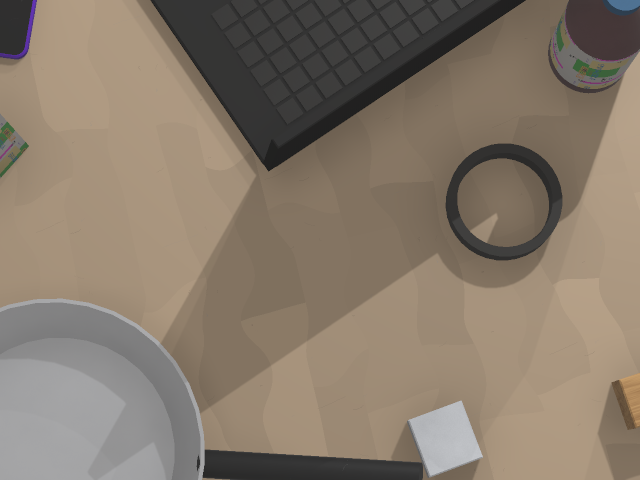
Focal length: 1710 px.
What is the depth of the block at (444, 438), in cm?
131.1
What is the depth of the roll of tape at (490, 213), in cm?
137.4
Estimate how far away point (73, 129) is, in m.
1.397
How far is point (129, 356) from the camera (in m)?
1.360
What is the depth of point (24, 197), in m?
1.389
